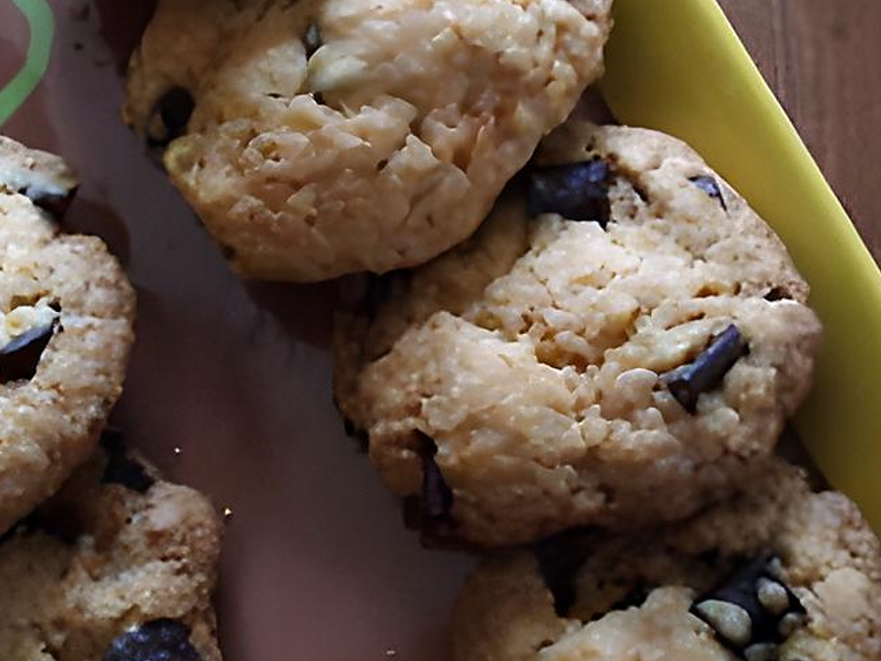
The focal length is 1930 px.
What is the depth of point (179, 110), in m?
0.28
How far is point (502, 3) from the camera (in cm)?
26.5
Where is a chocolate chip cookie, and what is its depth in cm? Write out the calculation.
Position in the image: (582, 346)
Opposite edges: (367, 445), (785, 254)
Size in the image = sqrt((785 - 367)^2 + (445 - 254)^2) = 460 px
Actual size ≈ 6.5 cm
Depth = focal length * actual size / size in the image = 1930 * 6.5 / 460 = 27.3 cm
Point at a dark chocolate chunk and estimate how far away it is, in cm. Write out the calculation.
Position in the image: (751, 606)
Opposite edges: (705, 621), (793, 592)
Size in the image = sqrt((793 - 705)^2 + (621 - 592)^2) = 93 px
Actual size ≈ 1.3 cm
Depth = focal length * actual size / size in the image = 1930 * 1.3 / 93 = 27.0 cm
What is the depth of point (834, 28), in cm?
30.2
